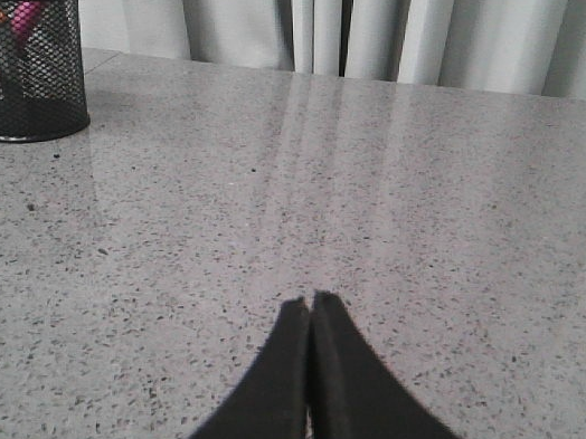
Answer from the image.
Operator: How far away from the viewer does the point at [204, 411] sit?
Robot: Roughly 194 millimeters.
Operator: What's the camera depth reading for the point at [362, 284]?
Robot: Roughly 262 millimeters.
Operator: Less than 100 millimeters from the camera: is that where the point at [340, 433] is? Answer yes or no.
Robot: Yes.
